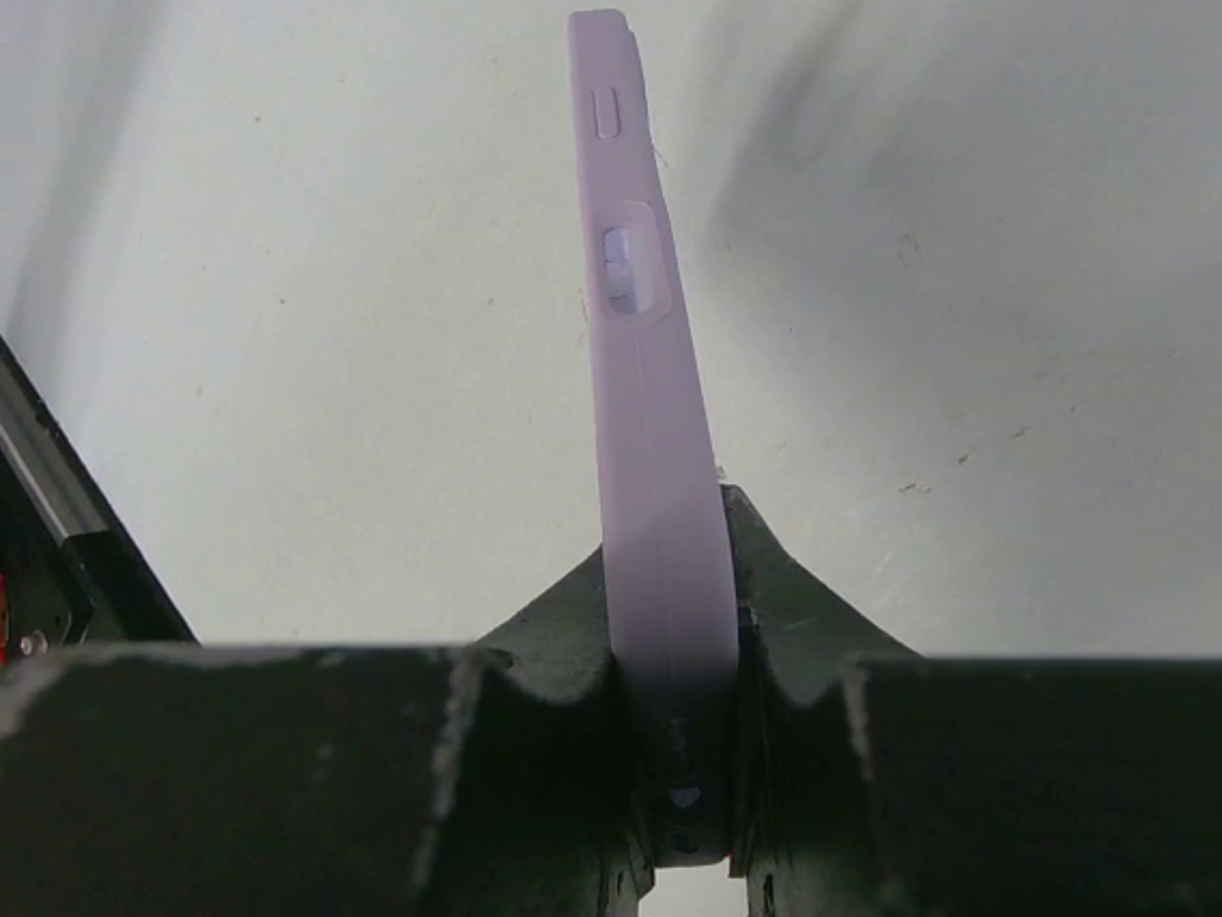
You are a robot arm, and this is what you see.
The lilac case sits 8cm from the camera.
